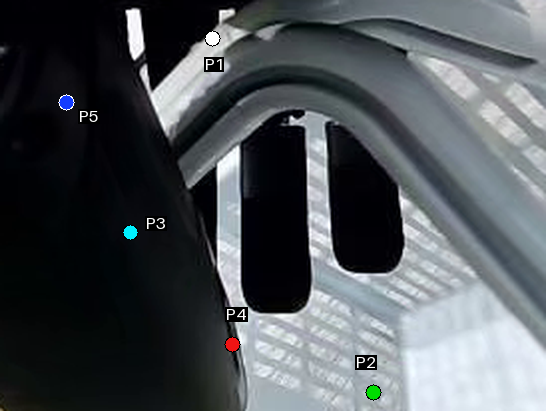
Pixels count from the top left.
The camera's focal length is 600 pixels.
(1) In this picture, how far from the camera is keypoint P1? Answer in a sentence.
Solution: From the viewpoint of this photo, keypoint P1 is 7.8 centimeters away.
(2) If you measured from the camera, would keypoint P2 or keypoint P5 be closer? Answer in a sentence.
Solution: From the camera's viewpoint, the closer of keypoint P2 and keypoint P5 is keypoint P5.
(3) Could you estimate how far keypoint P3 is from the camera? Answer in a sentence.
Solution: From the viewpoint of this photo, keypoint P3 is 6.2 centimeters away.
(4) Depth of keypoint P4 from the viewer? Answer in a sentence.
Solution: The camera sees keypoint P4 at a depth of 8.0 centimeters.
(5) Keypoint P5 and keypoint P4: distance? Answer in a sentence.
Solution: In the real scene, keypoint P5 and keypoint P4 are separated by 4.0 centimeters, point to point.
